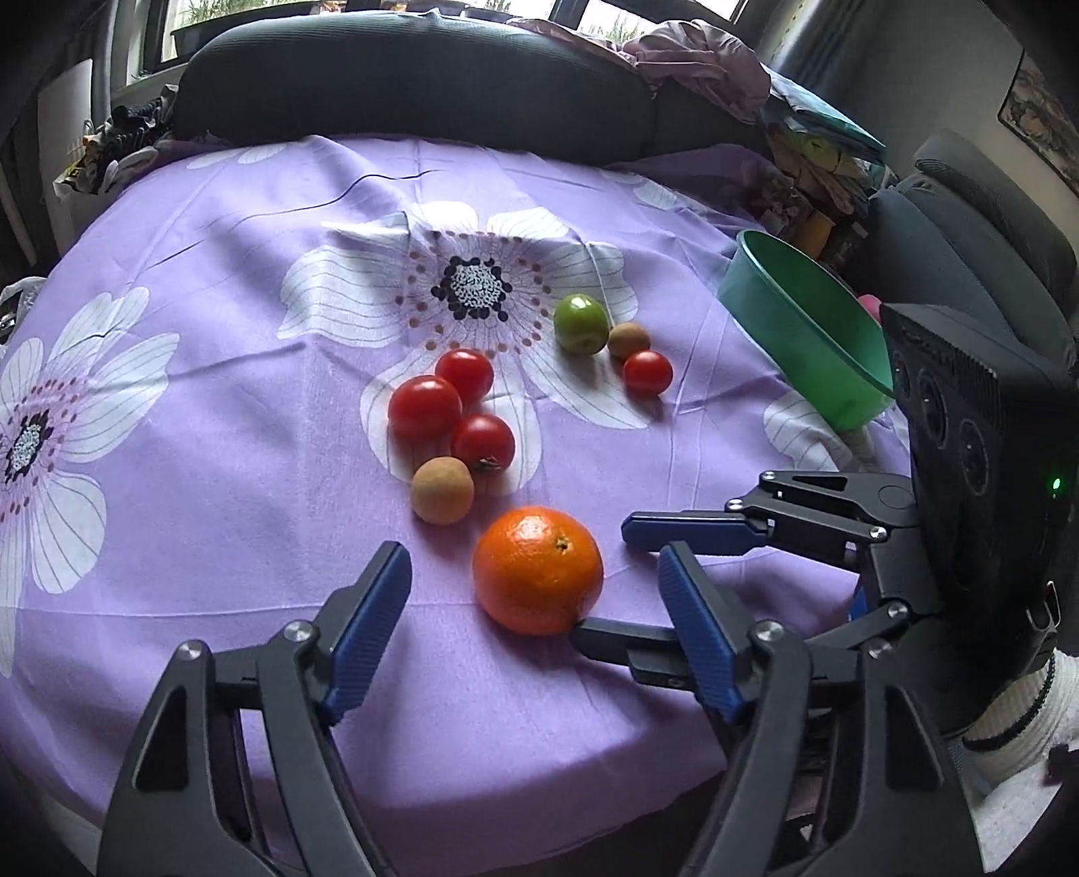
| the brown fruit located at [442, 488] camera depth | 0.146 metres. |
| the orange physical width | 0.042 metres. |
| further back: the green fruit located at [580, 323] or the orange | The green fruit. |
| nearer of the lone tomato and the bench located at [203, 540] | The bench. |
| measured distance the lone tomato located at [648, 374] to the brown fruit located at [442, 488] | 0.136 metres. |
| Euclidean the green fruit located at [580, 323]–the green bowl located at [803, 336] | 0.147 metres. |
